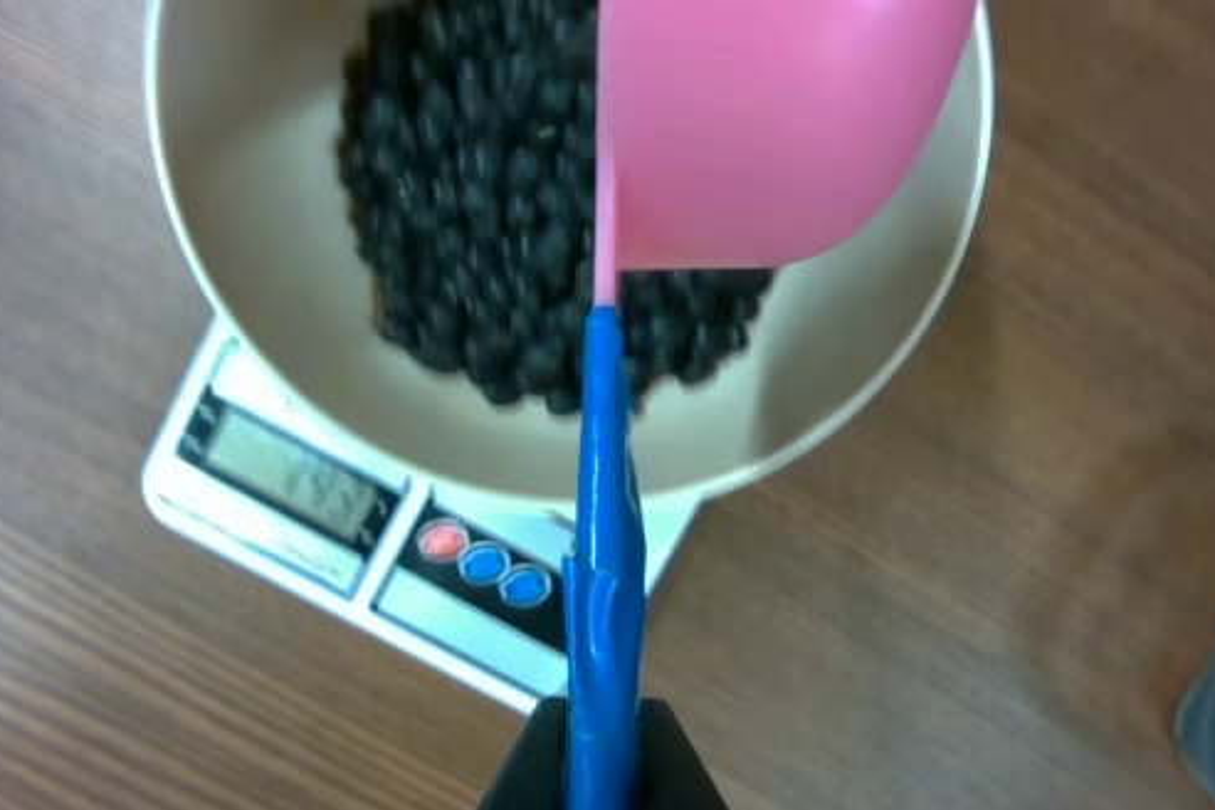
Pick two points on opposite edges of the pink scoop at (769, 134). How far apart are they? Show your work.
True size ~ 4.4 cm
Edge pixels: (601, 134), (927, 134)
Apparent size = 927 - 601 = 326 px
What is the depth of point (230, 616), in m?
0.263
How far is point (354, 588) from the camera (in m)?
0.247
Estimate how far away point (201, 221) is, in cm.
15.9
